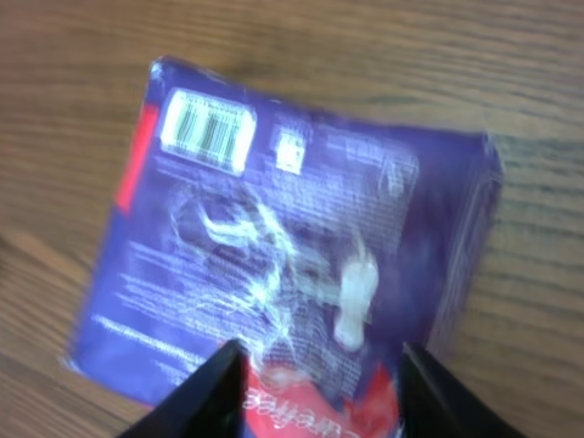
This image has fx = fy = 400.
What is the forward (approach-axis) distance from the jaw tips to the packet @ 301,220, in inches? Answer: Roughly 3.2 in.
